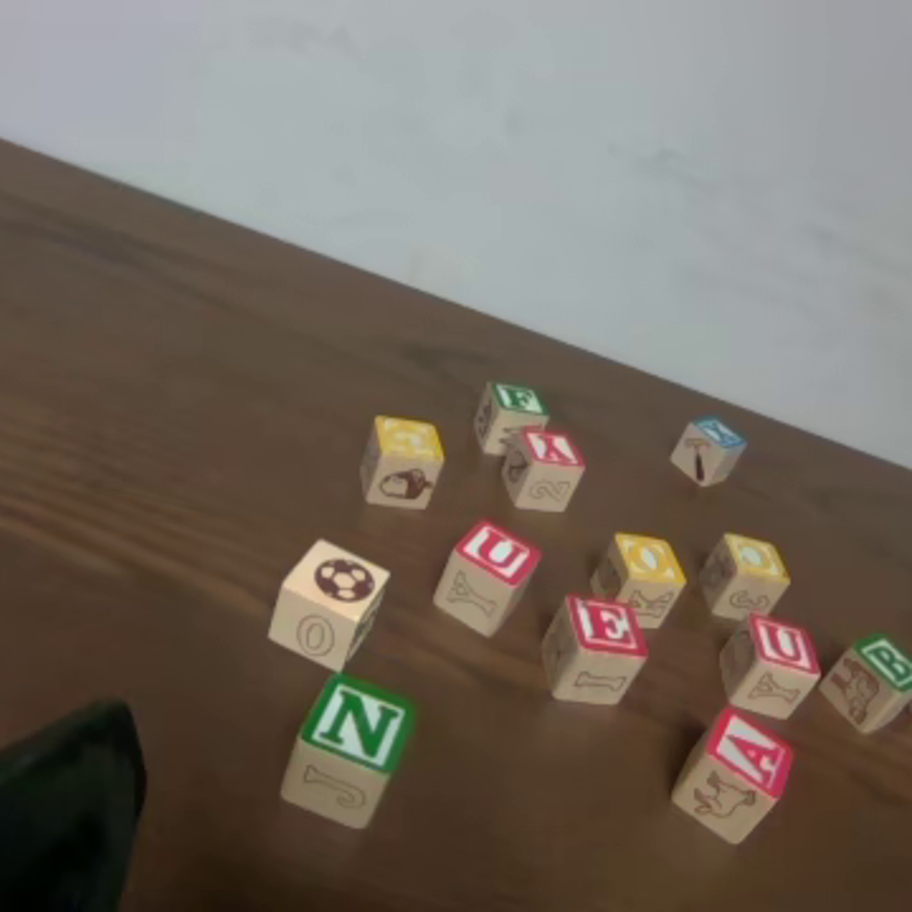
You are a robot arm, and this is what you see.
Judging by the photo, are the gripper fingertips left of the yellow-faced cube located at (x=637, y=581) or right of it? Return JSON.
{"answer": "left"}
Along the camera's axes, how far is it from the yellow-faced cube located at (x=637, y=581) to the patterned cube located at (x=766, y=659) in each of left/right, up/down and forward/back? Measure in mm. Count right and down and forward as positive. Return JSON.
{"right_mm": 53, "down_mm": 31, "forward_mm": -17}
